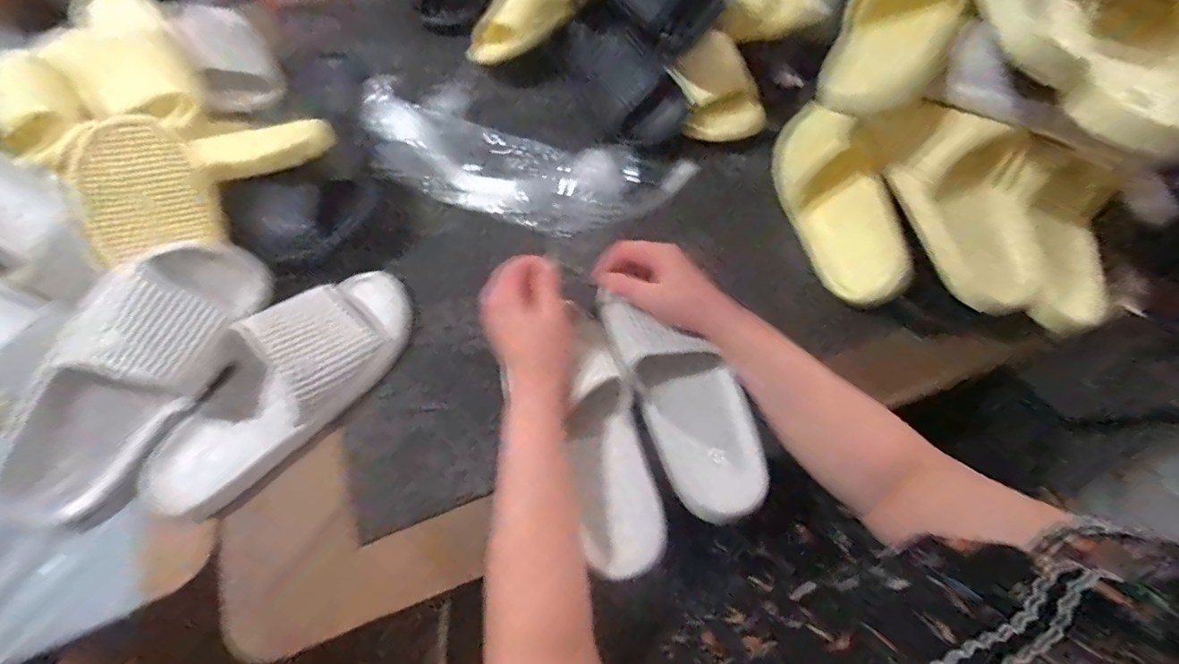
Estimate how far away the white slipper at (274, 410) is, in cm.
48.4
